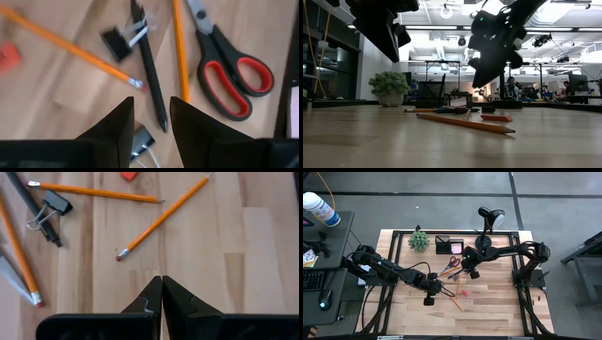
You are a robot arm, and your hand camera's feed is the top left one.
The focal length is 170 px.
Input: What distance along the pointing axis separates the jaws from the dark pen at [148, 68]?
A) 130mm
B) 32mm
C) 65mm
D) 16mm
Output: C
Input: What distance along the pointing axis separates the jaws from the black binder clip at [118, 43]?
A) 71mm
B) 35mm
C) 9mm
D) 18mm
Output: A
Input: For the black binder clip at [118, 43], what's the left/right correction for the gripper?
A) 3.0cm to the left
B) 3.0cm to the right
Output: A
